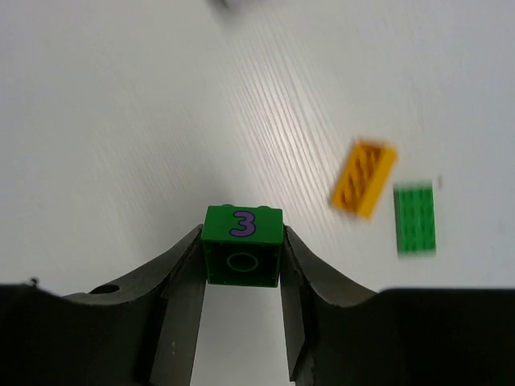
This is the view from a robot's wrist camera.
Input: In the wrist camera image, does the orange lego at 368,166 need to be moved right or left to be at the dark green lego at 242,237?
Output: left
Input: Vertical direction only, in the image: which way is the orange lego at 368,166 from the dark green lego at 242,237, up or down?
Output: up
Input: Is the orange lego at 368,166 over 7 centimeters wide? True or false?
Output: False
Input: In camera depth, does carrying the dark green lego at 242,237 to the orange lego at 368,166 take it farther from the lens or closer to the lens?
Output: farther
